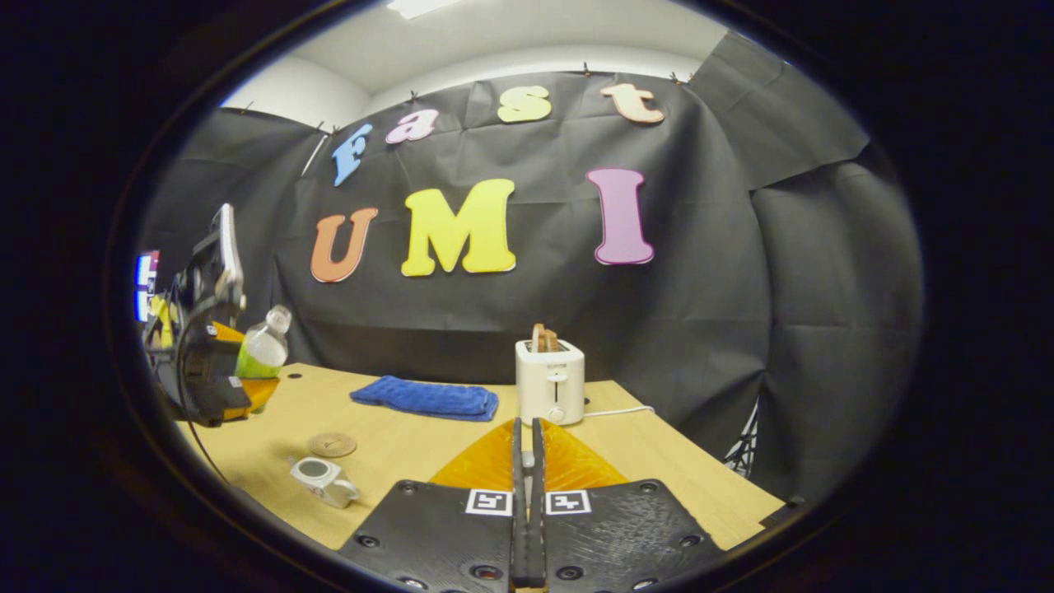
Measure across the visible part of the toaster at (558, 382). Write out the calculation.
Physical size ≈ 12.3 cm
Opposite edges: (516, 382), (583, 382)
Size in pixels = 583 − 516 = 67 px
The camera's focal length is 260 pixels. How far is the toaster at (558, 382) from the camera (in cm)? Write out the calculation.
Distance from the camera = focal length × physical size / size in pixels = 260 × 12.3 / 67 = 47.7 cm
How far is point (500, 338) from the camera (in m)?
0.695
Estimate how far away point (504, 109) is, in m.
0.741
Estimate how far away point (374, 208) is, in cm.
76.9
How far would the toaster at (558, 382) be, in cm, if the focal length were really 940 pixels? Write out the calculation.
Distance from the camera = focal length × physical size / size in pixels = 940 × 12.3 / 67 = 172.6 cm
